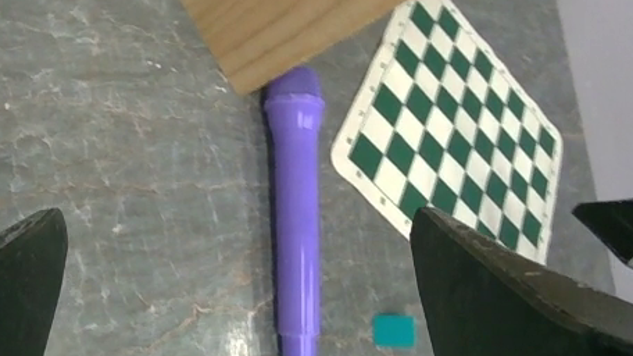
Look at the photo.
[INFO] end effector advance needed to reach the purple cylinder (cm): 25.3
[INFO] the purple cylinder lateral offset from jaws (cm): 4.2 to the right
